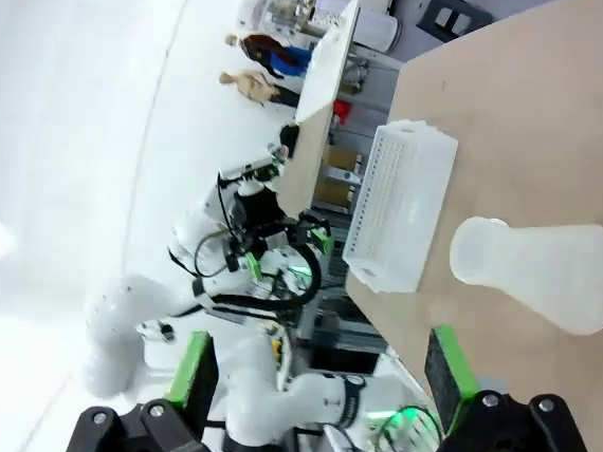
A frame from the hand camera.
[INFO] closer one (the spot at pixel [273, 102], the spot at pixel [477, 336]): The spot at pixel [477, 336].
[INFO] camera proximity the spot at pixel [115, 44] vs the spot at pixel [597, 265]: The spot at pixel [597, 265].
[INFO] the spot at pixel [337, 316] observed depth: 2.12m.
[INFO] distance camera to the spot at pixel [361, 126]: 3.56m.
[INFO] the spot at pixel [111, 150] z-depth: 3.86m.
